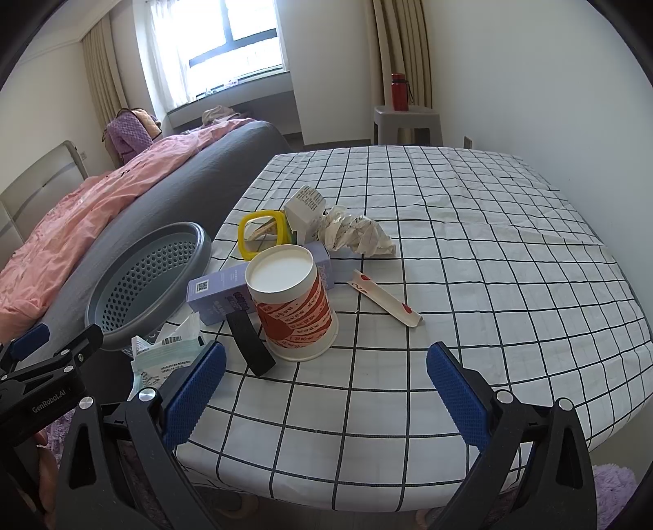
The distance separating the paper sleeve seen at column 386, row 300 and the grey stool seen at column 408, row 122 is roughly 98.3 cm.
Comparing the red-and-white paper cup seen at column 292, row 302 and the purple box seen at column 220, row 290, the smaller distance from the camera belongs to the red-and-white paper cup.
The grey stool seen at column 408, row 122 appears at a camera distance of 89.3 cm.
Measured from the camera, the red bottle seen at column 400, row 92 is 86.7 cm away.
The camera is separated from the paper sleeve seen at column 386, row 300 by 23.4 cm.
